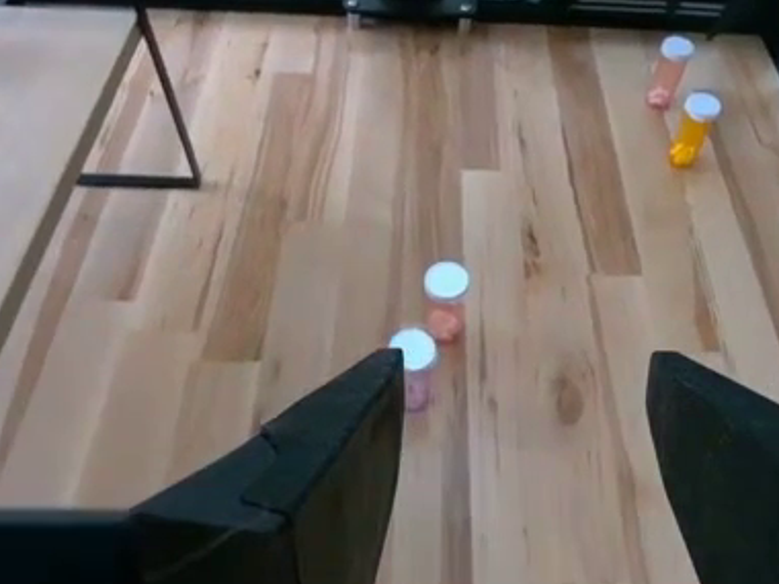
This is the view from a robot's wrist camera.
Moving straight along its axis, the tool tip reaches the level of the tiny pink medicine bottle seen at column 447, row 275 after 27.9 cm.
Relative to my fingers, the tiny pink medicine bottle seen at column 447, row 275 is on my left.
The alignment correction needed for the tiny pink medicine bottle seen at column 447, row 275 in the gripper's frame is 2.9 cm left and 8.6 cm down.
